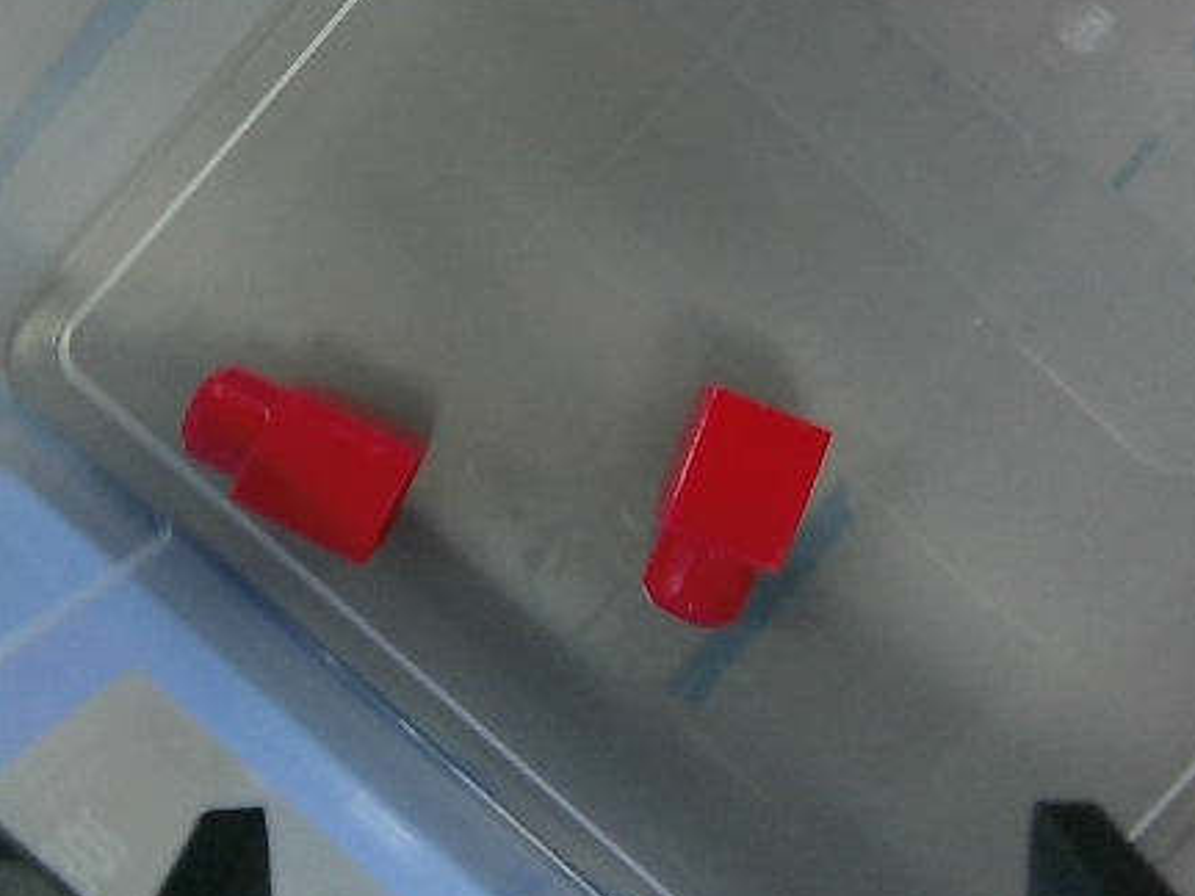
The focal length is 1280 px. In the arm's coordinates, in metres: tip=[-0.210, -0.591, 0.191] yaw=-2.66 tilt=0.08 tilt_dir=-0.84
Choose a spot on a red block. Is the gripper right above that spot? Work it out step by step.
Red block: pixel (313, 463)
Where the gripper would land: (617, 555)
Offset right in the image ≈ -0.075 m
Offset up in the image ≈ 0.029 m
Image right, in the arm's axes = (cos(yaw), sin(yaw)) = (cos(-2.66), sin(-2.66)) = (-0.886, -0.463)
Image up, in the arm's axes = (-sin(yaw), cos(yaw)) = (0.463, -0.886)
Move = offset right × image right + offset up × image up = -0.075 × (-0.886, -0.463) + 0.029 × (0.463, -0.886) = (0.080, 0.009) m
New position = tip + move = (-0.210, -0.591) + (0.080, 0.009) = (-0.130, -0.582) m
Length of the move = √(0.080² + 0.009²) = 0.081 m
Lined up (within 0.02 m)? 0.081 ≥ 0.02, so no
